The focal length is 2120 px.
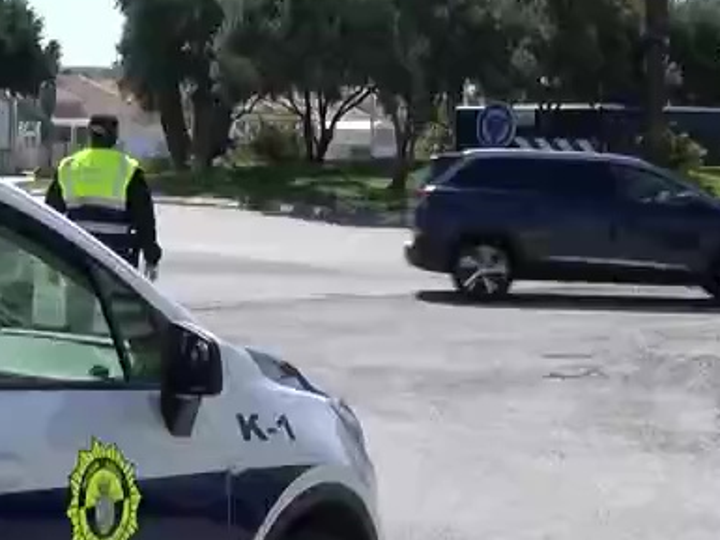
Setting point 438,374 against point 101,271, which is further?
point 438,374

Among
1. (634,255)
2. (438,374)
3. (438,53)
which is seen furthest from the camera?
(438,53)

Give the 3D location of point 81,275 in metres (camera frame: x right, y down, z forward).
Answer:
(-0.68, 0.01, 5.14)

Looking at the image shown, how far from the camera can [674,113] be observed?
62928 mm

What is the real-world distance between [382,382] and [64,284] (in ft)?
34.3

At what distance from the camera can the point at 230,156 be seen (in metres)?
62.1

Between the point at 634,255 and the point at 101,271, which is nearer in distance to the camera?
the point at 101,271

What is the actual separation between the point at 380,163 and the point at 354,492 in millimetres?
53030

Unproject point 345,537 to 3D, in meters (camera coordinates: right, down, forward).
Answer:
(-0.04, 0.73, 5.78)

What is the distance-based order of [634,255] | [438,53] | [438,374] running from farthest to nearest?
1. [438,53]
2. [634,255]
3. [438,374]

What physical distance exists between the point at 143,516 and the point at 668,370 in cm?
1211

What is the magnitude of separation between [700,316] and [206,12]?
1345 inches

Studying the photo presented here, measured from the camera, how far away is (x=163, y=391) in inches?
199

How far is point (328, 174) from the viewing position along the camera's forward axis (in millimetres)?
53445

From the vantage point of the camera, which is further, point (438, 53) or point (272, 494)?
point (438, 53)

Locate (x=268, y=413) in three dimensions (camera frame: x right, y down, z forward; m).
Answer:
(-0.24, 0.37, 5.46)

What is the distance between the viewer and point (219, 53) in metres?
51.7

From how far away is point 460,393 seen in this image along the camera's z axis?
1493 cm

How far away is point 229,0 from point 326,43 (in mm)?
3173

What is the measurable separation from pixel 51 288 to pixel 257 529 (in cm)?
80

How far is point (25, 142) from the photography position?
60.9m

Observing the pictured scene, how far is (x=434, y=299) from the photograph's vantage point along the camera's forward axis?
938 inches

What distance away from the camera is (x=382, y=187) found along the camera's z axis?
4973 cm
